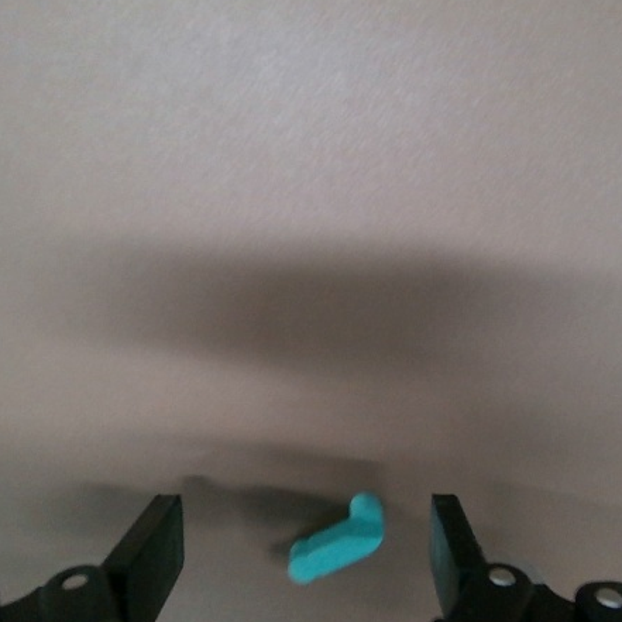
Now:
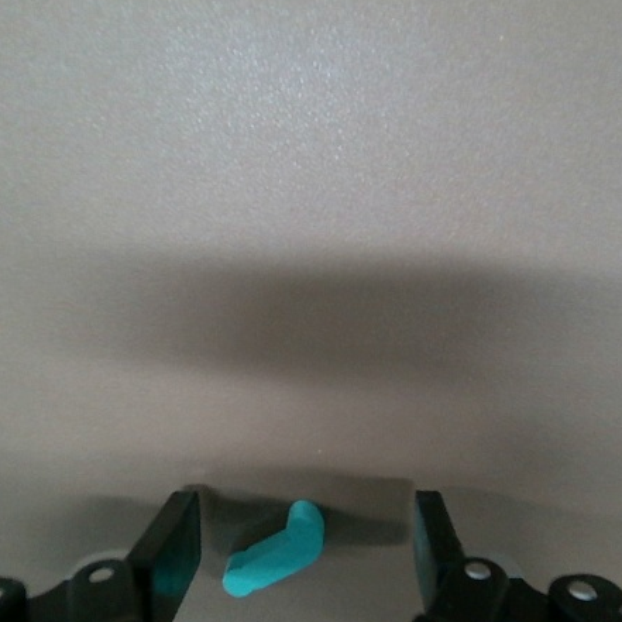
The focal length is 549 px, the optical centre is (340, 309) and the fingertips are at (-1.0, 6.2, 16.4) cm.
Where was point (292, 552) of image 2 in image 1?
[353, 541]
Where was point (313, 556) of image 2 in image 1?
[374, 546]
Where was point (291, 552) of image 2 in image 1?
[352, 541]
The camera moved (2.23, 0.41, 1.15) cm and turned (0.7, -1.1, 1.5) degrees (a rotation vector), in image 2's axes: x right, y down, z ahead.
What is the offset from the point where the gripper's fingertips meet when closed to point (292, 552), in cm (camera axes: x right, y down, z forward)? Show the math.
Same point in image 1: (353, 541)
Lens distortion: small
Without the rotation = (353, 541) rotated by (-0.7, 1.1, -1.5) degrees = (370, 549)
Parallax in x = 370 − 292 = 78 px
Pixels from centre = 370 − 340 = 30 px
Depth = (focal length × move right − pixels from centre × move ahead) / parallax = (549 × 2.23 − 30 × 1.15) / 78 = (1224.27 − 34.5) / 78 = 1189.77 / 78 = 15.3 cm
Right of the camera = (x − centre x) × depth / focal length = (292 − 340) × 15.3 / 549 = -1.3 cm
Down from the camera = (y − centre y) × depth / focal length = (552 − 309) × 15.3 / 549 = 6.8 cm
Offset = (right, down, depth) − fingertips = (-1.3, 6.8, 15.3) − (-1.0, 6.2, 16.4) = (-0.3, 0.6, -1.1) cm
If I closed now, would that point be between the fingertips? yes
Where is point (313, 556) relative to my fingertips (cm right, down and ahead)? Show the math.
Same point in image 1: (374, 546)
Lens distortion: small
Without the rotation = (374, 546) rotated by (-0.7, 1.1, -1.5) degrees = (391, 553)
Parallax in x = 391 − 313 = 78 px
Pixels from centre = 391 − 340 = 51 px
Depth = (focal length × move right − pixels from centre × move ahead) / parallax = (549 × 2.23 − 51 × 1.15) / 78 = (1224.27 − 58.65) / 78 = 1165.62 / 78 = 14.9 cm
Right of the camera = (x − centre x) × depth / focal length = (313 − 340) × 14.9 / 549 = -0.7 cm
Down from the camera = (y − centre y) × depth / focal length = (556 − 309) × 14.9 / 549 = 6.7 cm
Offset = (right, down, depth) − fingertips = (-0.7, 6.7, 14.9) − (-1.0, 6.2, 16.4) = (0.3, 0.5, -1.5) cm
If I closed now, would that point be between the fingertips? yes
